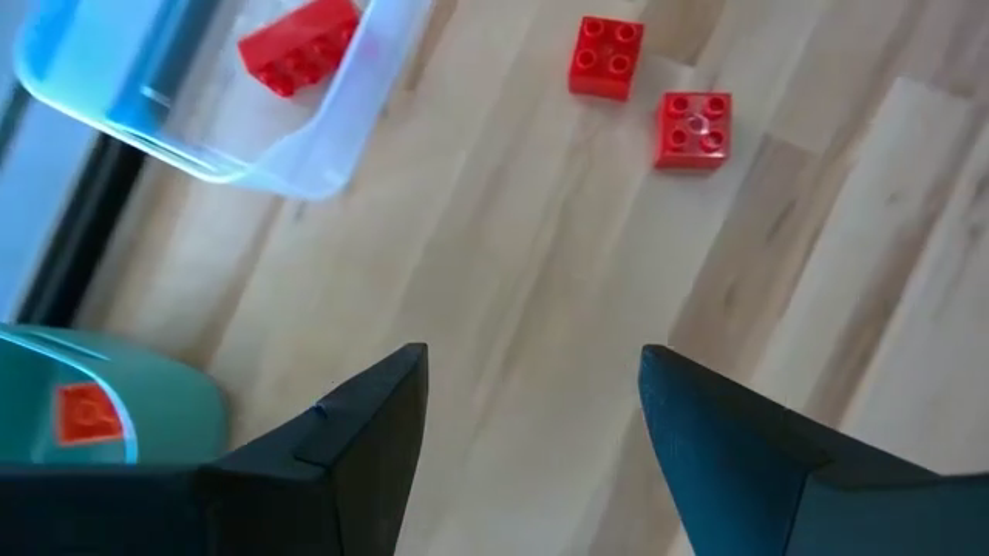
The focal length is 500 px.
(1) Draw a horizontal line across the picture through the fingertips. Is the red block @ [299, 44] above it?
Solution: Yes.
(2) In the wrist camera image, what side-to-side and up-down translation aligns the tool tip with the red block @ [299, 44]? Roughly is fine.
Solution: Left by 11 cm, up by 8 cm.
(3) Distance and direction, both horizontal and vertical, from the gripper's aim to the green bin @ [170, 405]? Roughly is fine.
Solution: Left by 16 cm, down by 8 cm.
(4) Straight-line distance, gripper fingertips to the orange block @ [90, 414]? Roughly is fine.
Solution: 27 cm.
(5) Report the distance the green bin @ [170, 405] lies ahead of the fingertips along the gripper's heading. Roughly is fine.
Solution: 10 cm.
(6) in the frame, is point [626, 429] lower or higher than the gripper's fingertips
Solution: Lower.
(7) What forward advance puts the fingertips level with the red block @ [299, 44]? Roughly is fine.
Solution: 19 cm.
